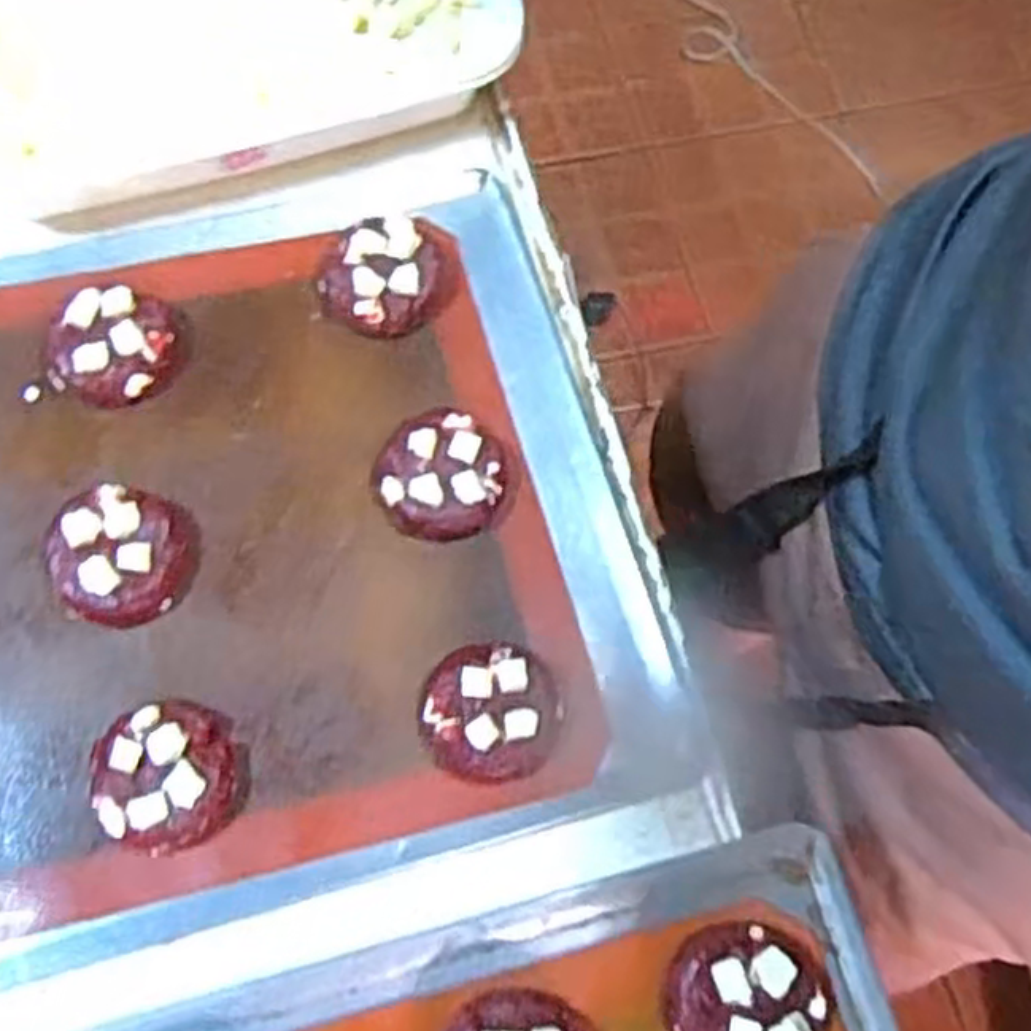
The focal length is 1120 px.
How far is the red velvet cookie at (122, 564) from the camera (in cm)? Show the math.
Opposite edges: (44, 554), (200, 554)
Physical size ≈ 7.0 cm
Size in the image = 200 - 44 = 156 px
Distance = focal length * physical size / size in the image = 1120 * 7.0 / 156 = 50.3 cm
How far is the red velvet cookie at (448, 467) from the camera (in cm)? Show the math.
Opposite edges: (370, 474), (510, 474)
Physical size ≈ 6.6 cm
Size in the image = 510 - 370 = 140 px
Distance = focal length * physical size / size in the image = 1120 * 6.6 / 140 = 52.8 cm
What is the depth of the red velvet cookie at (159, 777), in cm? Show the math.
Opposite edges: (90, 777), (249, 777)
Physical size ≈ 6.7 cm
Size in the image = 249 - 90 = 159 px
Distance = focal length * physical size / size in the image = 1120 * 6.7 / 159 = 47.2 cm
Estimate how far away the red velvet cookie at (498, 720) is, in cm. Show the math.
Opposite edges: (417, 712), (561, 712)
Physical size ≈ 6.3 cm
Size in the image = 561 - 417 = 144 px
Distance = focal length * physical size / size in the image = 1120 * 6.3 / 144 = 49.0 cm
